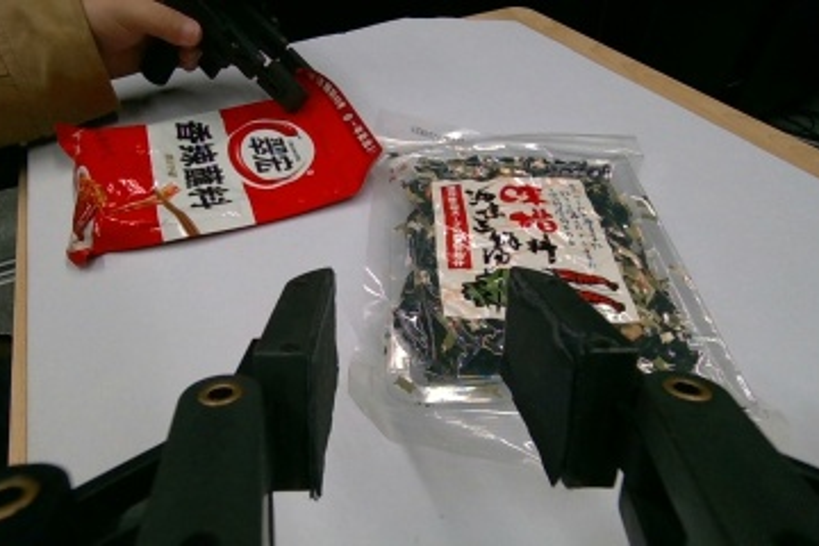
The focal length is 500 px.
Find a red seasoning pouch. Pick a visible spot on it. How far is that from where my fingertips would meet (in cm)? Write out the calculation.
Where the fingertips would meet: pixel (418, 302), depth ~ 11.2 cm
Red seasoning pouch: pixel (237, 167), depth ~ 35.9 cm
Forward = object depth - fingertip depth = 35.9 - 11.2 = 24.7 cm
Right of the fingertips ~ -11.2 cm
Down from the fingertips ~ -8.3 cm
Total distance = sqrt(forward**2 + right**2 + down**2) = sqrt(24.7**2 + (-11.2)**2 + (-8.3)**2) = 28.4 cm
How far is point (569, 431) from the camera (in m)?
0.073
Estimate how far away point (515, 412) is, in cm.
21.0
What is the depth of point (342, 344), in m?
0.257
